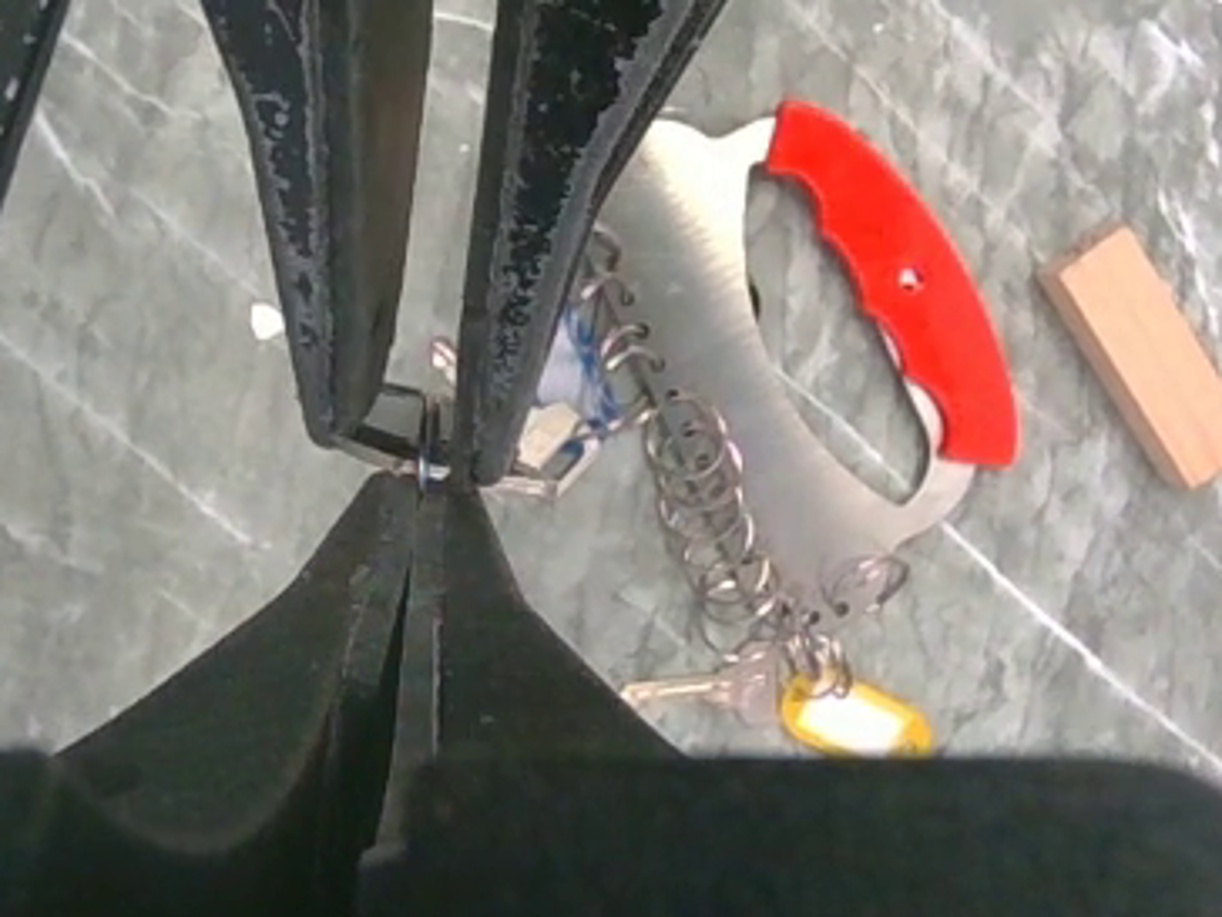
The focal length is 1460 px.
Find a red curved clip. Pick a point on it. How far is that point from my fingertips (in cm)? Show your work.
Where the fingertips would meet: pixel (416, 513), depth ≈ 14.9 cm
Red curved clip: pixel (904, 267), depth ≈ 39.5 cm
Ahead = object depth − fingertip depth = 39.5 − 14.9 = 24.6 cm
Right of the fingertips ≈ 12.3 cm
Down from the fingertips ≈ -3.6 cm
Total distance = √(ahead² + right² + down²) = √(24.6² + 12.3² + (-3.6)²) = 27.7 cm
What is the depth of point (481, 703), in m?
0.087
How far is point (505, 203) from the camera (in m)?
0.115
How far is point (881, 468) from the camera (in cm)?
41.0
